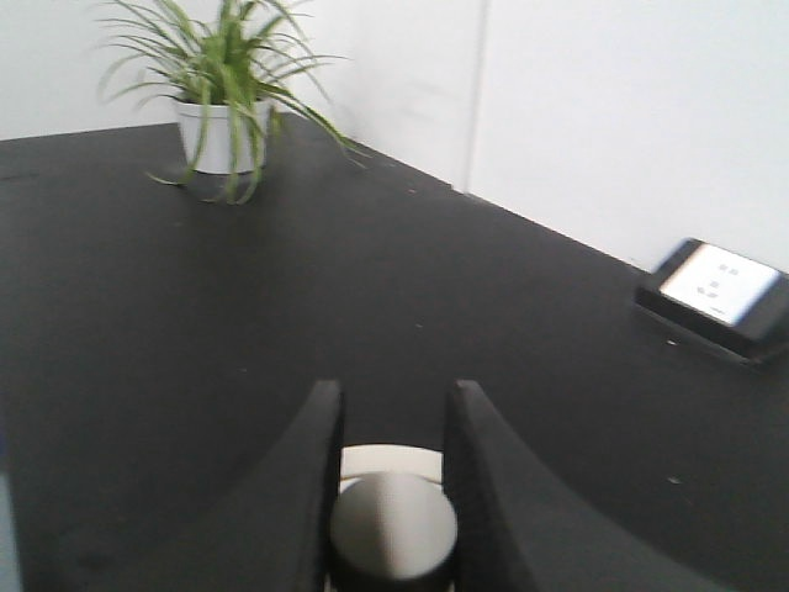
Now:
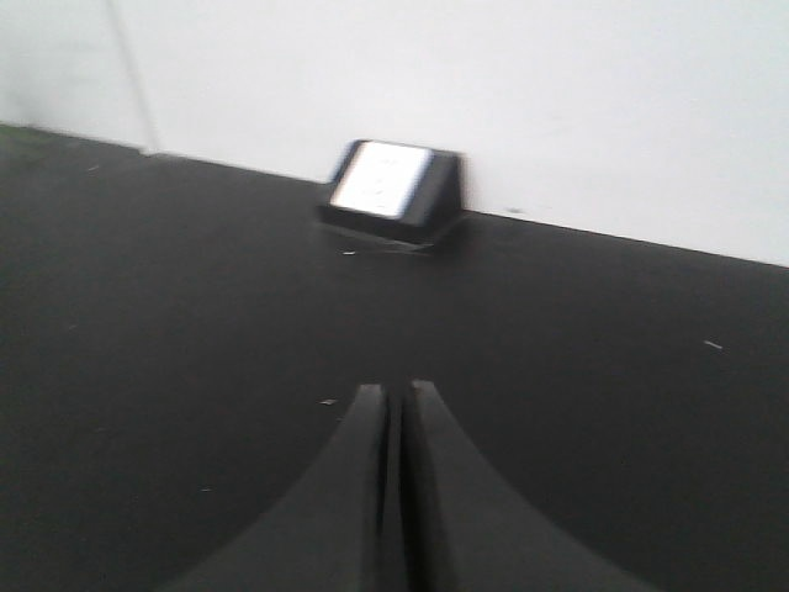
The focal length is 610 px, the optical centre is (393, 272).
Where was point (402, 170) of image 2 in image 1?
[744, 282]
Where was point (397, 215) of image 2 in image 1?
[732, 323]
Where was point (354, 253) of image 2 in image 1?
[677, 344]
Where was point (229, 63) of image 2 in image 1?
[580, 138]
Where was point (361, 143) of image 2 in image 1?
[700, 244]
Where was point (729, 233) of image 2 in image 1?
out of view
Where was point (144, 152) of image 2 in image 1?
[454, 188]
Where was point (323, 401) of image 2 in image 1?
[669, 478]
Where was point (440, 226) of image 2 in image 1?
[771, 346]
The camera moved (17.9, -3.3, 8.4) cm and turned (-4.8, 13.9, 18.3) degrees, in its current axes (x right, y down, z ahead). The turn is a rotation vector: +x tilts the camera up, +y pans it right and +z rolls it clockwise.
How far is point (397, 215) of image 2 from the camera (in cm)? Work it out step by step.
Same point in image 1: (732, 323)
Lens distortion: small
Without the rotation = (732, 323) rotated by (4.8, -13.9, -18.3) degrees = (552, 193)
Shift in x = 552 - 397 = 155 px
Pixels from centre = 552 - 393 = 159 px
Depth = (focal length · move right - pixels from centre · move ahead) / shift = (610 · 17.9 - 159 · 8.4) / 155 = (10919 - 1335.6) / 155 = 9583.4 / 155 = 61.8 cm
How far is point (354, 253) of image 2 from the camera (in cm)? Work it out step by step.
Same point in image 1: (677, 344)
Lens distortion: small
Without the rotation = (677, 344) rotated by (4.8, -13.9, -18.3) degrees = (514, 227)
Shift in x = 514 - 354 = 160 px
Pixels from centre = 514 - 393 = 121 px
Depth = (focal length · move right - pixels from centre · move ahead) / shift = (610 · 17.9 - 121 · 8.4) / 160 = (10919 - 1016.4) / 160 = 9902.6 / 160 = 61.9 cm
